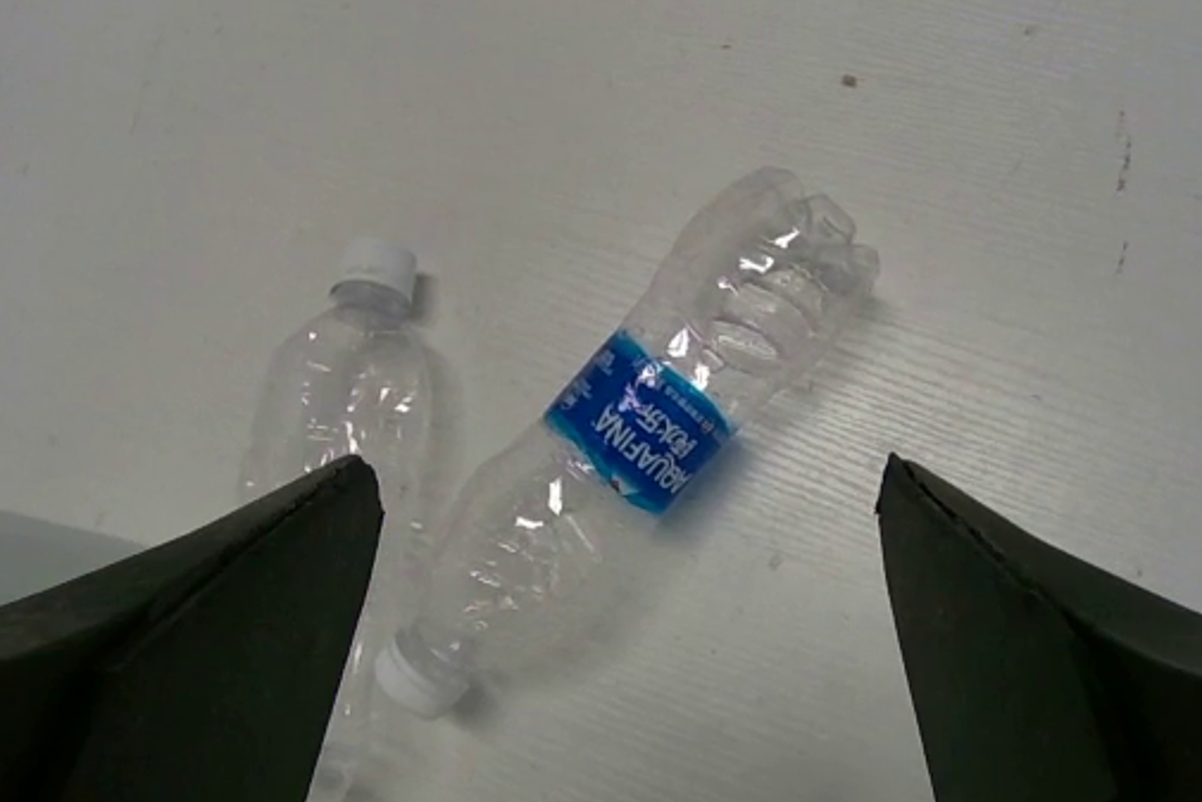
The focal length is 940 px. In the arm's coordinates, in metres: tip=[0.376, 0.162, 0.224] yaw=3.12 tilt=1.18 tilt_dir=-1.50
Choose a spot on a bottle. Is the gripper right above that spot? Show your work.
Bottle: pixel (765, 279)
Spot straight below the gripper: (771, 577)
Error right in the image ≈ 0.006 m
Error up in the image ≈ 0.096 m
Image right, in the arm's axes = (cos(yaw), sin(yaw)) = (cos(3.12), sin(3.12)) = (-1.000, 0.022)
Image up, in the arm's axes = (-sin(yaw), cos(yaw)) = (-0.022, -1.000)
Move = error right × image right + error up × image up = 0.006 × (-1.000, 0.022) + 0.096 × (-0.022, -1.000) = (-0.008, -0.096) m
New position = tip + move = (0.376, 0.162) + (-0.008, -0.096) = (0.368, 0.066) m
Length of the move = √((-0.008)² + (-0.096)²) = 0.096 m
Lined up (within 0.02 m)? 0.096 ≥ 0.02, so no
